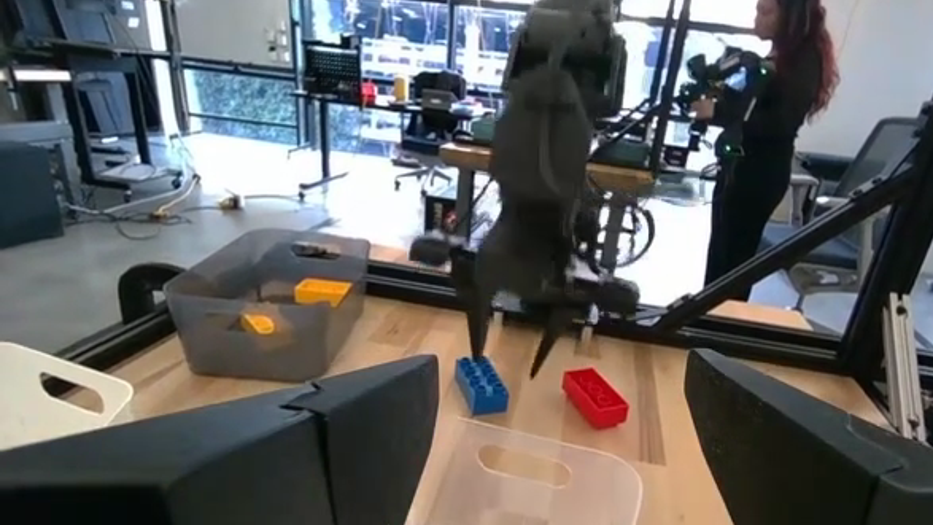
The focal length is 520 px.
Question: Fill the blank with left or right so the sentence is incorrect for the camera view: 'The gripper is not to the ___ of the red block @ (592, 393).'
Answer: Left

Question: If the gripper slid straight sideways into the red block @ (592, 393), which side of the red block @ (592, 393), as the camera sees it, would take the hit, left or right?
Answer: Left

